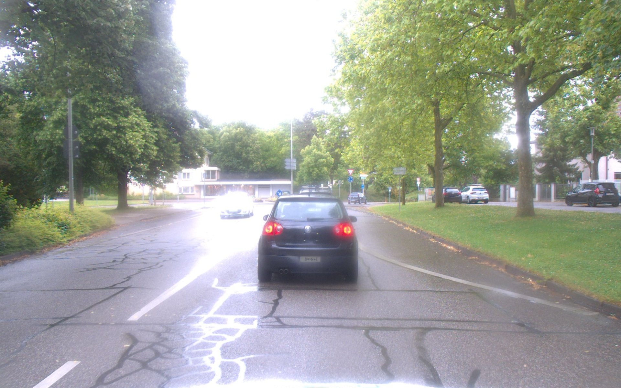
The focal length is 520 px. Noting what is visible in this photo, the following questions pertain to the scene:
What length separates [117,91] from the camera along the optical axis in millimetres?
14302

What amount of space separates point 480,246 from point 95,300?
9.90 m

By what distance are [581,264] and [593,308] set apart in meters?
2.64

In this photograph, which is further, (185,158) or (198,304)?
(185,158)

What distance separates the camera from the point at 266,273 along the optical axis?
8589 mm

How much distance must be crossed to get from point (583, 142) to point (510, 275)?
3669 centimetres

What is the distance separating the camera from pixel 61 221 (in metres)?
17.8

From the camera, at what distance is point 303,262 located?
8.35 metres

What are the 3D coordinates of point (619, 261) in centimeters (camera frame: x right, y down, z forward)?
(575, 127, 989)

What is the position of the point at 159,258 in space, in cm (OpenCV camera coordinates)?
(-378, 157, 1269)

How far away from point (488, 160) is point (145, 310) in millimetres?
56768

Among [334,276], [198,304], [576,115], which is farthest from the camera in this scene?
[576,115]

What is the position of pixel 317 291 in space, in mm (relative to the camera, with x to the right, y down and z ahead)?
(36, 1514, 8282)

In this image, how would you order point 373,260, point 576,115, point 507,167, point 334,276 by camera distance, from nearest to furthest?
point 334,276
point 373,260
point 576,115
point 507,167

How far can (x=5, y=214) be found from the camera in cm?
1471

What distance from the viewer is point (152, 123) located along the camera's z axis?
37152mm

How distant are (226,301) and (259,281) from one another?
1.70 meters

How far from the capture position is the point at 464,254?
14186mm

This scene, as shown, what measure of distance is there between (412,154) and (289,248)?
32.5 meters

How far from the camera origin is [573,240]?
13524 mm

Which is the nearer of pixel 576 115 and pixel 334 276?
pixel 334 276

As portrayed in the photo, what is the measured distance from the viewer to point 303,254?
328 inches

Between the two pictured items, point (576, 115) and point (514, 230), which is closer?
point (514, 230)
